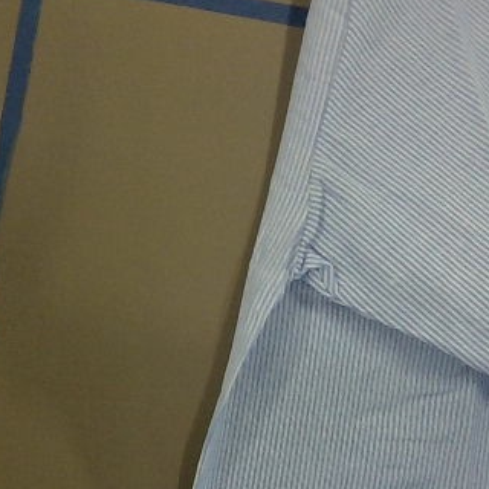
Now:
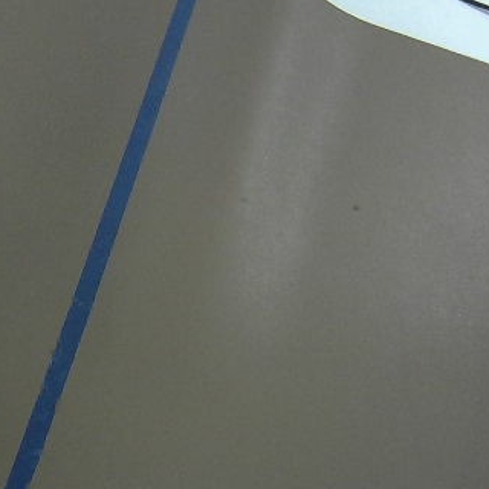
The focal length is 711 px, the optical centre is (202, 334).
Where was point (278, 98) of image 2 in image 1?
out of view
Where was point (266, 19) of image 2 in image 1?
out of view
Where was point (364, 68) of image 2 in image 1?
out of view
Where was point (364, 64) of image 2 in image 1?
out of view
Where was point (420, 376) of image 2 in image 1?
out of view
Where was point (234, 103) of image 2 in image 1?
out of view
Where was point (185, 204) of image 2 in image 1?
out of view
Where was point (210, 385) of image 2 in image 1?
out of view
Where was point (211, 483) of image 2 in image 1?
out of view
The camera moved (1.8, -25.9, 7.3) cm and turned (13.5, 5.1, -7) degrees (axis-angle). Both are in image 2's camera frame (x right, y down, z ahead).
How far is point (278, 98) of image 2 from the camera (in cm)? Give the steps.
Match in image 1: out of view, so can't triangulate
Depth by eye ≈ 38.6 cm
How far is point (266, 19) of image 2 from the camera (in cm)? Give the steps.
Match in image 1: out of view, so can't triangulate
Depth by eye ≈ 39.8 cm
